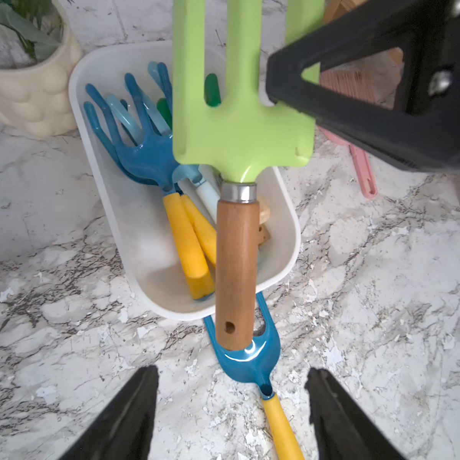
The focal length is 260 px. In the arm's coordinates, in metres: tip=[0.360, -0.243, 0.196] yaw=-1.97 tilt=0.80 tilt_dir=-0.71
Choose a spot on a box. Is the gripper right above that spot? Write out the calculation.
Box: at (292, 238)
Spot straight below the gripper: (176, 339)
Offset right in the image ≈ 0.101 m
Offset up in the image ≈ 0.090 m
Image right, in the arm's axes = (cos(yaw), sin(yaw)) = (cos(-1.97), sin(-1.97)) = (-0.389, -0.921)
Image up, in the arm's axes = (-sin(yaw), cos(yaw)) = (0.921, -0.389)
Move = offset right · image right + offset up · image up = 0.101 · (-0.389, -0.921) + 0.090 · (0.921, -0.389) = (0.044, -0.128) m
New position = tip + move = (0.360, -0.243) + (0.044, -0.128) = (0.404, -0.371) m
Distance to move = √(0.044² + (-0.128)²) = 0.135 m
Lined up (within 0.02 m)? 0.135 ≥ 0.02, so no
